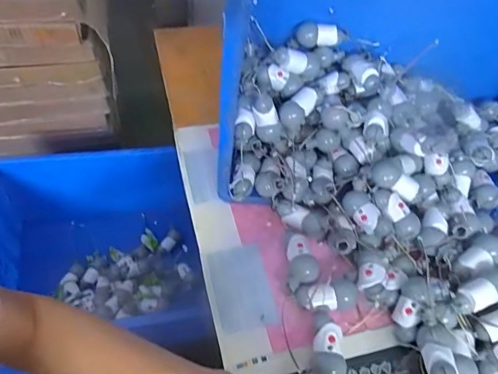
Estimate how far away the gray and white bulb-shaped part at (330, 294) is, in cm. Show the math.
Edge pixels: (297, 302), (357, 290)
Physical size ~ 7.2 cm
Apparent size = sqrt((357 - 297)**2 + (302 - 290)**2) = 61 px
Focal length ~ 410 px
Depth = focal length * physical size / apparent size = 410 * 7.2 / 61 = 48.4 cm
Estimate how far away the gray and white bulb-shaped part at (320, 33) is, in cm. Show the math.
Edge pixels: (294, 34), (346, 34)
Physical size ~ 7.9 cm
Apparent size = 346 - 294 = 52 px
Depth = focal length * physical size / apparent size = 410 * 7.9 / 52 = 62.3 cm
